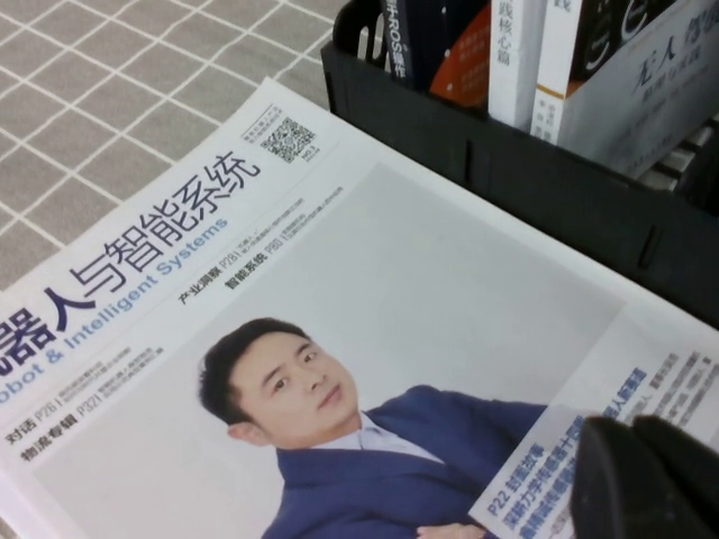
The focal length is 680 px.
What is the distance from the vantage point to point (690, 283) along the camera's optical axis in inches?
10.21

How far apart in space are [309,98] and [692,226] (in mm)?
218

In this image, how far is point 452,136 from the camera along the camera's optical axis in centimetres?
29.5

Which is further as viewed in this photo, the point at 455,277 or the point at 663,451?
the point at 455,277

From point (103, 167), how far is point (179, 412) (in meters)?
0.15

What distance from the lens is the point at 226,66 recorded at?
0.39 meters

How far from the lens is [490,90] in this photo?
273 millimetres

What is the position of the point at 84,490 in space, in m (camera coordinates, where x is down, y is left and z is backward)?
(0.077, 0.102, -0.258)

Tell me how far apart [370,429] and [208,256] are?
4.45 inches

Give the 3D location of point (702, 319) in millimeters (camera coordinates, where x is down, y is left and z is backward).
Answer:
(14, -135, -269)

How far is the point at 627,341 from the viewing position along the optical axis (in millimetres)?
269

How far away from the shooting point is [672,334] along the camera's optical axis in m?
0.27

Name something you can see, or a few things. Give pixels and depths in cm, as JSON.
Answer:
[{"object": "book stand", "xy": [539, 180], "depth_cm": 27.5}, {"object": "white magazine", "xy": [315, 258], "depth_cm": 30.7}]

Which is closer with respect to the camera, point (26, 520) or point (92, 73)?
point (26, 520)

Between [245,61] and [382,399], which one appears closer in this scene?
[382,399]

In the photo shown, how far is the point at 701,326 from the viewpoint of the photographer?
0.27 metres

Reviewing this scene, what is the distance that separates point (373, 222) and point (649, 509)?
0.24 meters

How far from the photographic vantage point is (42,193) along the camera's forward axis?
1.146ft
